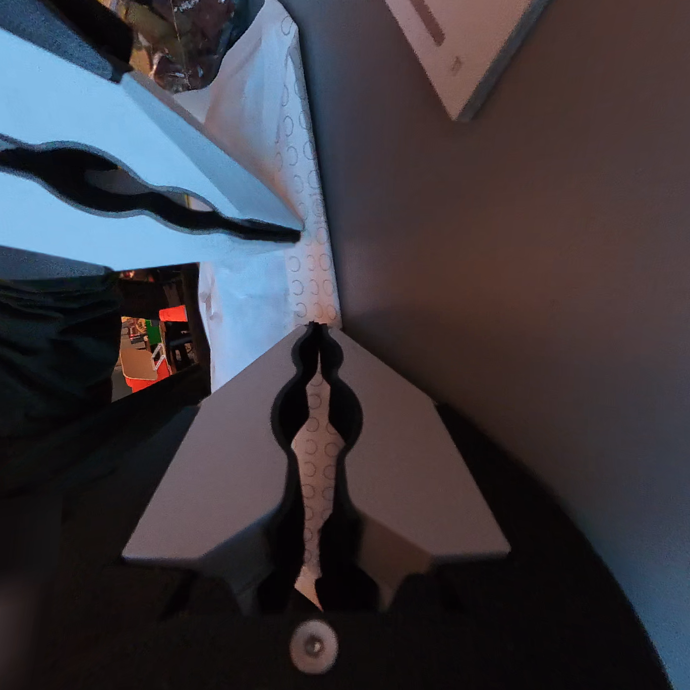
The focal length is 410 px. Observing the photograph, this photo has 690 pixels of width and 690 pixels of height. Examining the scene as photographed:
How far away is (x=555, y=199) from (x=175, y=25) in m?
0.188

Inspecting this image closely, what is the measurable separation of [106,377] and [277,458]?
0.471 m

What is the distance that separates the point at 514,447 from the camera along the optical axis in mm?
86

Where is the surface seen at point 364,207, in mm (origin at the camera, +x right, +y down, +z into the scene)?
(5, -40, 122)

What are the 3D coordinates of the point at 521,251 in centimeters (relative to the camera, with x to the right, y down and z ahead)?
(3.2, -1.7, 7.7)

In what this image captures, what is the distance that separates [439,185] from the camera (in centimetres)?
9.3

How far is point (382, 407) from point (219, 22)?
182mm

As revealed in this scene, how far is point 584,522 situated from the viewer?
7.4 cm

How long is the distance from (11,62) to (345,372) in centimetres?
11.3

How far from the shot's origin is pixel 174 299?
2729mm

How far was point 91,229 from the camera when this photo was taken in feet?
0.413

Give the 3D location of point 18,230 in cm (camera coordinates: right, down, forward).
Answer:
(-10.3, -3.6, 12.3)

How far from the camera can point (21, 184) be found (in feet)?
0.380

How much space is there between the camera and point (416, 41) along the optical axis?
0.297 feet

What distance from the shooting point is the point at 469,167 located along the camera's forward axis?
0.277ft

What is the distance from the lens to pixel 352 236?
131mm

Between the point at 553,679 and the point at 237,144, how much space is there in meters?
0.187

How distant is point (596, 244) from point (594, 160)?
12 millimetres
